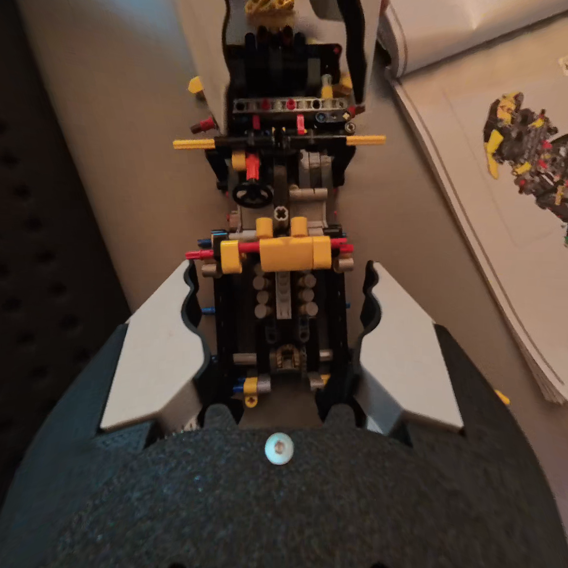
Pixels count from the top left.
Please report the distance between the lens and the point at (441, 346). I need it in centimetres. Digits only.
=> 7.8
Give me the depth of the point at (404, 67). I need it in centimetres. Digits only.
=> 17.0
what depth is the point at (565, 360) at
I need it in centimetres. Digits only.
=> 17.0
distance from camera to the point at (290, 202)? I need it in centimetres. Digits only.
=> 14.6
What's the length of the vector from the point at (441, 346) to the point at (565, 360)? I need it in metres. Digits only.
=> 0.179
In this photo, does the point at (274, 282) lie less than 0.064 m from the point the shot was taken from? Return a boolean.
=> False
